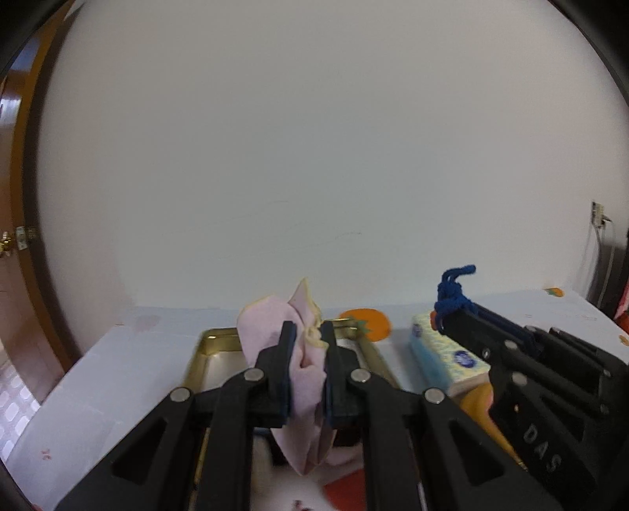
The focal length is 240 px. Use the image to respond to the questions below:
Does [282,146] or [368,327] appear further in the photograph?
[368,327]

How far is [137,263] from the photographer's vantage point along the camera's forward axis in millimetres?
377

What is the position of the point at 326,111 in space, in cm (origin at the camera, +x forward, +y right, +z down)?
(29.4, 2.7, -22.7)

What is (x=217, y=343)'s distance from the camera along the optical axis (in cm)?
27.4

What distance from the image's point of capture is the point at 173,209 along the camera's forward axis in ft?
1.130

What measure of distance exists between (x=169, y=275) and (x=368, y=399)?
0.420 metres

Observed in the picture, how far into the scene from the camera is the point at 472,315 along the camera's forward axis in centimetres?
10.4

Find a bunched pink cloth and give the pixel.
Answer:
(275, 334)

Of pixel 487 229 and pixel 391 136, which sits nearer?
pixel 391 136

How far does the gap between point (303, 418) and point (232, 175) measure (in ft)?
1.101

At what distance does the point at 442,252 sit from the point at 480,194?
133 millimetres

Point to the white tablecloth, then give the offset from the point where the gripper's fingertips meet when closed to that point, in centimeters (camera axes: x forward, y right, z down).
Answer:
(118,374), offset (9.8, -25.7, 10.8)

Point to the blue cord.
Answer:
[452, 291]

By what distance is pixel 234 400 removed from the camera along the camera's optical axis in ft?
0.211

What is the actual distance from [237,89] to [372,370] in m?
0.414

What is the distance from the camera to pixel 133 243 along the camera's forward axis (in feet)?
1.191

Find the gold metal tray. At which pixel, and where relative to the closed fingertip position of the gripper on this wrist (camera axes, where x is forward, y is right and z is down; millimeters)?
(214, 346), offset (142, -115, 61)

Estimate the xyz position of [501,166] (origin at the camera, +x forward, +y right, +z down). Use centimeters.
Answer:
(31.5, 36.7, -19.3)

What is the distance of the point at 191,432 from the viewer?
0.181ft

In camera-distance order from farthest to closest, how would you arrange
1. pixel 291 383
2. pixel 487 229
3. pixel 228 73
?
pixel 487 229 → pixel 228 73 → pixel 291 383

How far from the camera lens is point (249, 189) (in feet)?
1.107
